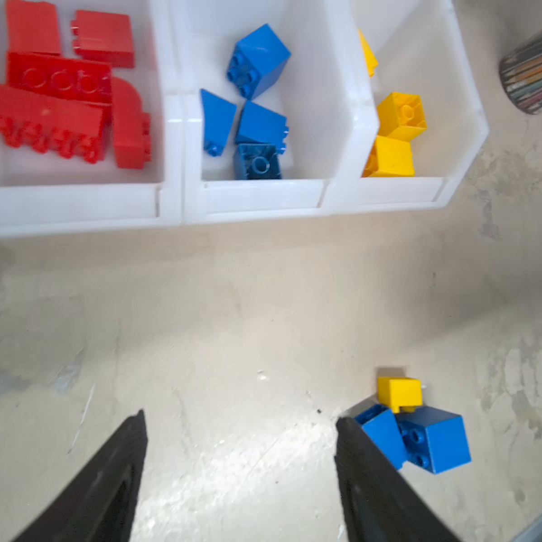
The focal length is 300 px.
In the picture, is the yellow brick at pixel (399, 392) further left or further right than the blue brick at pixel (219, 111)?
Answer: right
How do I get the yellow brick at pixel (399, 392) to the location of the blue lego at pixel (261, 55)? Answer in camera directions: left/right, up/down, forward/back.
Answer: left by 112 millimetres, up by 255 millimetres and forward by 0 millimetres
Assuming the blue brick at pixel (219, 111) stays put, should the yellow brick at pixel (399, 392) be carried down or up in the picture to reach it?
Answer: up
